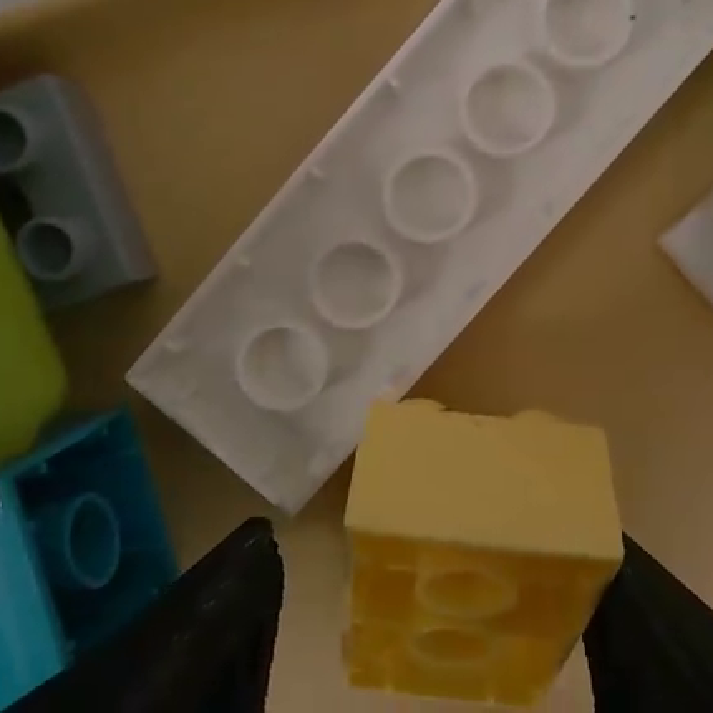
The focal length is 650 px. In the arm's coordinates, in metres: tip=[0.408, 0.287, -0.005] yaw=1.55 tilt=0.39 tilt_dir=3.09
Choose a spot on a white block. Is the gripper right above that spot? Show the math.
White block: at (581, 17)
Spot straight below the gripper: (427, 556)
Gap right in the picture ≈ 0.021 m
Gap up in the picture ≈ 0.076 m
Picture right, in the arm's axes = (cos(yaw), sin(yaw)) = (cos(1.55), sin(1.55)) = (0.021, 1.000)
Picture up, in the arm's axes = (-sin(yaw), cos(yaw)) = (-1.000, 0.021)
Move = gap right · picture right + gap up · picture up = 0.021 · (0.021, 1.000) + 0.076 · (-1.000, 0.021) = (-0.076, 0.023) m
Target = tip + move = (0.408, 0.287) + (-0.076, 0.023) = (0.332, 0.310) m
Length of the move = √((-0.076)² + 0.023²) = 0.079 m
Lined up (within 0.02 m)? 0.079 ≥ 0.02, so no
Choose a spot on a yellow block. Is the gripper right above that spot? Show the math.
Yellow block: at (481, 521)
Spot straight below the gripper: (427, 556)
Gap right in the picture ≈ 0.006 m
Gap up in the picture ≈ 0.014 m
Picture right, in the arm's axes = (cos(yaw), sin(yaw)) = (cos(1.55), sin(1.55)) = (0.021, 1.000)
Picture up, in the arm's axes = (-sin(yaw), cos(yaw)) = (-1.000, 0.021)
Move = gap right · picture right + gap up · picture up = 0.006 · (0.021, 1.000) + 0.014 · (-1.000, 0.021) = (-0.014, 0.006) m
Target = tip + move = (0.408, 0.287) + (-0.014, 0.006) = (0.394, 0.293) m
Length of the move = √((-0.014)² + 0.006²) = 0.015 m
Lined up (within 0.02 m)? 0.015 < 0.02, so yes
